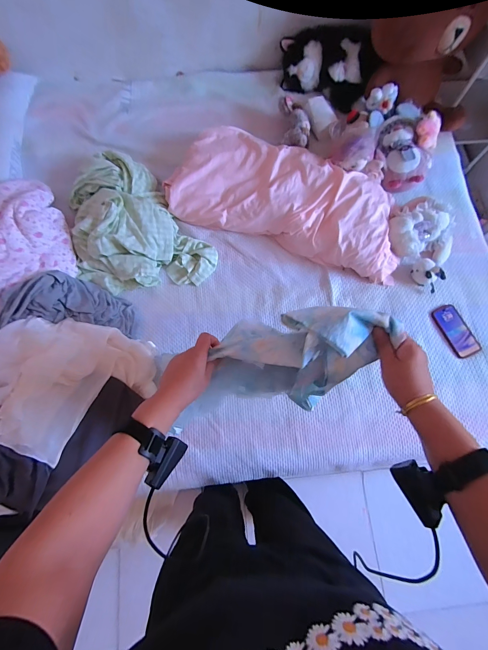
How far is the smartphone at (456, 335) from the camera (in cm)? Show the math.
Edges: (439, 306), (471, 356)
Real size across the line of sight ≈ 19.3 cm
Apparent size = √((471 − 439)² + (356 − 306)²) = 59 px
Focal length ≈ 300 px
Distance = focal length × real size ÷ apparent size = 300 × 19.3 ÷ 59 = 98.1 cm
